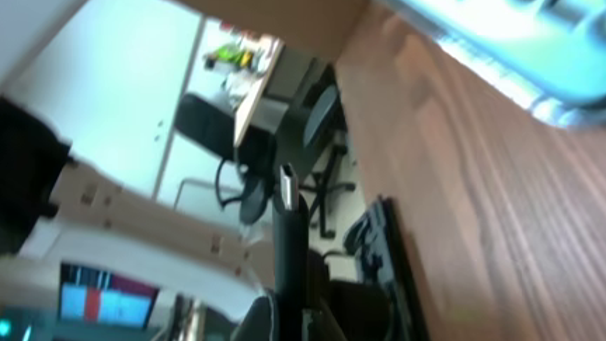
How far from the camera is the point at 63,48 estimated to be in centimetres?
261.6

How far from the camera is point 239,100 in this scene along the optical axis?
2.50 m

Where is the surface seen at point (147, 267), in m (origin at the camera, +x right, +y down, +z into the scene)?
(-0.119, 0.074, 0.348)

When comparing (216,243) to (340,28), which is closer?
(216,243)

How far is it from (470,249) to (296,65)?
2054 mm

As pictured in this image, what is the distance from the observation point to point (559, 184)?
0.34m

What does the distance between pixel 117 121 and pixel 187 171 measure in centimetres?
58.3

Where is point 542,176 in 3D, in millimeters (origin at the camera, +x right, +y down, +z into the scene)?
(185, 4, 356)

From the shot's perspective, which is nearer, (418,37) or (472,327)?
(472,327)

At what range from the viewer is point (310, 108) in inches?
99.32

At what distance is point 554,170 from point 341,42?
582mm

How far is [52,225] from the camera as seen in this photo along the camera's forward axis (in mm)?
301

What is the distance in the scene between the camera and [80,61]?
2.66 metres

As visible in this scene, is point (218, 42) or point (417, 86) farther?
point (218, 42)

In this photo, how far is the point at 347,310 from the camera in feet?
1.45

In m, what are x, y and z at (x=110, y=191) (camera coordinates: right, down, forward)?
(-0.145, 0.016, 0.340)

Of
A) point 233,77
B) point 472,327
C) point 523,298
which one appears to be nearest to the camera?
point 523,298

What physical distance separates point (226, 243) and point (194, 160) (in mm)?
2841

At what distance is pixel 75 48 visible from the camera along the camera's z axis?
8.587ft

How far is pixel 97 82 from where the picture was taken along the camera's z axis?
274.3cm

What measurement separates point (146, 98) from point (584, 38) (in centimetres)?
298.1

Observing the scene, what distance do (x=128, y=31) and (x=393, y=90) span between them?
2.33 metres

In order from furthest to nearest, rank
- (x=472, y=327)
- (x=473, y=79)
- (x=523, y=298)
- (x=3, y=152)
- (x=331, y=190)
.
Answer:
(x=331, y=190) > (x=473, y=79) > (x=472, y=327) > (x=523, y=298) > (x=3, y=152)
